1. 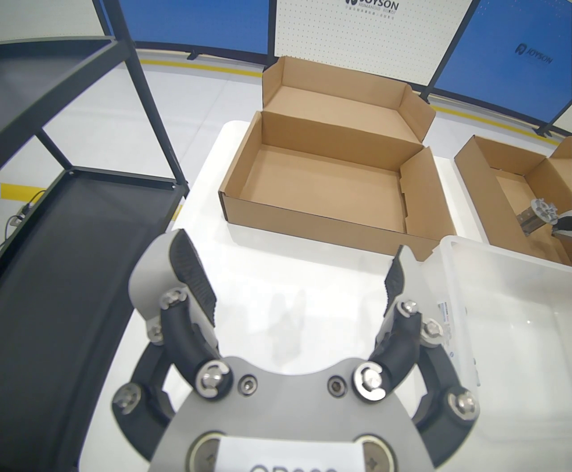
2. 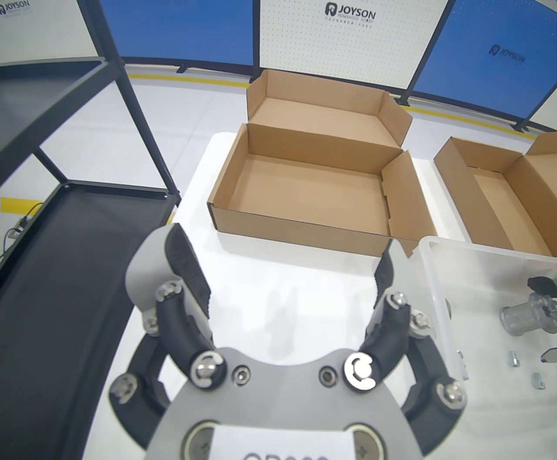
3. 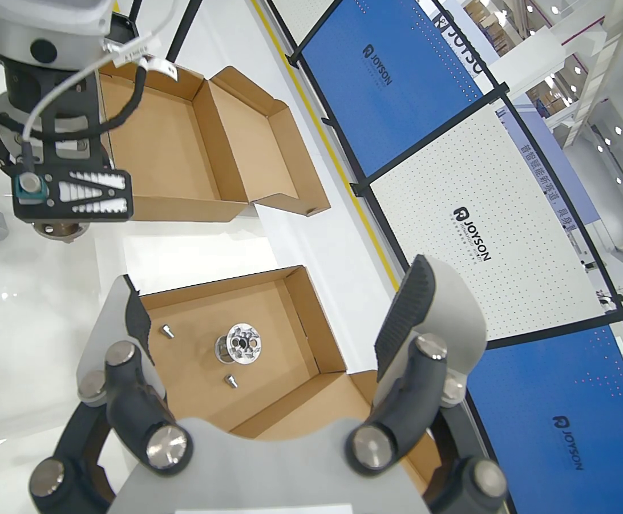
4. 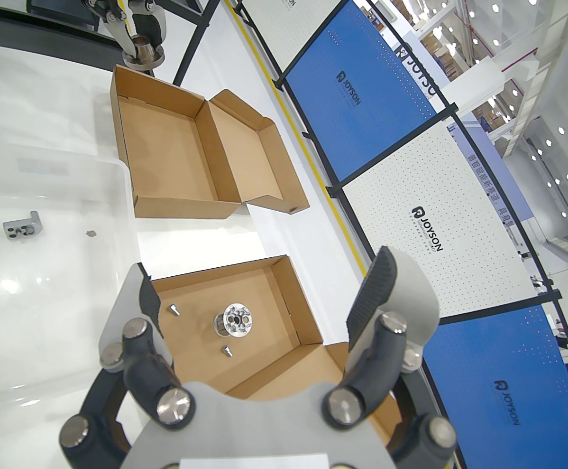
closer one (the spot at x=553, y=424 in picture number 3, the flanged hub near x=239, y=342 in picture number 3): The flanged hub near x=239, y=342 in picture number 3.
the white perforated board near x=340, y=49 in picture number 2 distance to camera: 155.8 cm.
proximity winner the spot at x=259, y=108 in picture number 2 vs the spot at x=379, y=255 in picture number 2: The spot at x=379, y=255 in picture number 2.
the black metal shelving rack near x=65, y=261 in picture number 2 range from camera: 39.8 cm.
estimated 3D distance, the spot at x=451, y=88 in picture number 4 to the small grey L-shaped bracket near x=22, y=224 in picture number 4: 328.4 cm.
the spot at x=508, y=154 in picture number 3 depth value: 172.4 cm.
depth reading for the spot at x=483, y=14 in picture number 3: 276.0 cm.
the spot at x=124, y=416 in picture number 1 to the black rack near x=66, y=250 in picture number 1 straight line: 49.9 cm.
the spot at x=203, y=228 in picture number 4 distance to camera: 47.0 cm.
